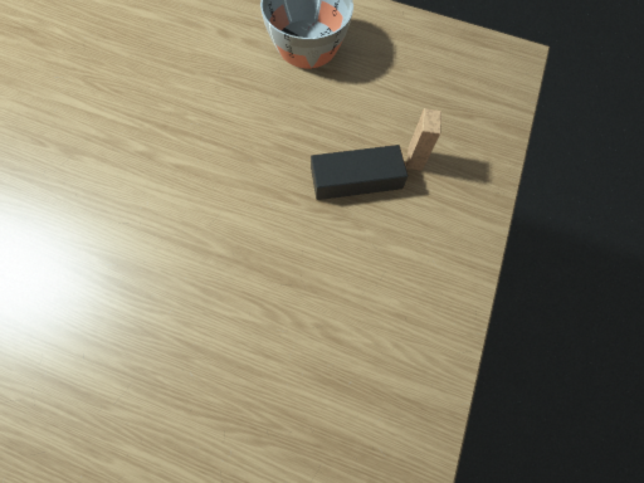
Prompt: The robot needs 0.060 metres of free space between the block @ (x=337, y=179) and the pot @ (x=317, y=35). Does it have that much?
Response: Yes

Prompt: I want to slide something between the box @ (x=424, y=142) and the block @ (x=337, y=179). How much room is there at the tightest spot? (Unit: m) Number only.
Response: 0.010

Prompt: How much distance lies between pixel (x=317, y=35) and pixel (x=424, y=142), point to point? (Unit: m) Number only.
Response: 0.221

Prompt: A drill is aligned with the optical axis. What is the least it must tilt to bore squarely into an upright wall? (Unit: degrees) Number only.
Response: 69

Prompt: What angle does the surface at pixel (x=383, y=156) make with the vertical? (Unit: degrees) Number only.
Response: 90

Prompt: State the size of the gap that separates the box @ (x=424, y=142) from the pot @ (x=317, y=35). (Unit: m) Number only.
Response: 0.138

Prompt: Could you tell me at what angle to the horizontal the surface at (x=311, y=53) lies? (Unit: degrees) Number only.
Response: 75

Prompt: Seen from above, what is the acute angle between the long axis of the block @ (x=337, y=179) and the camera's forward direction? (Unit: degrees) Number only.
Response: 76

